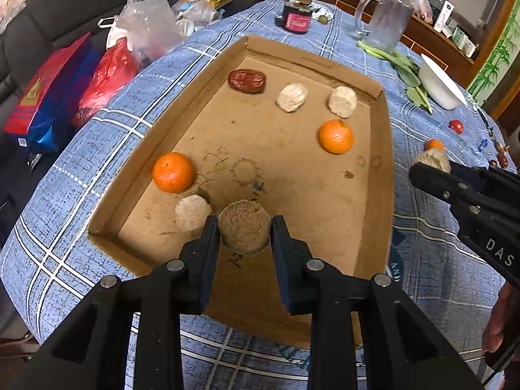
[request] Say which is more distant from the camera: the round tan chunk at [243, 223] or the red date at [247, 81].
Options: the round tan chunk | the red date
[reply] the red date
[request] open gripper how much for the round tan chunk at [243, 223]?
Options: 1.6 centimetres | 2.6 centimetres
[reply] 2.6 centimetres
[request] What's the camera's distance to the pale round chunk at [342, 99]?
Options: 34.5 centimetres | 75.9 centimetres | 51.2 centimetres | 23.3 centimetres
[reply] 23.3 centimetres
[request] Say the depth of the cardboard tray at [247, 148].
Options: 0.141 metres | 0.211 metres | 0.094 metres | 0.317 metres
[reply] 0.211 metres
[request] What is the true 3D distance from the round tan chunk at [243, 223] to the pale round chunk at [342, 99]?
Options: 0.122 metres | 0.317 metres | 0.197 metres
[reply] 0.197 metres
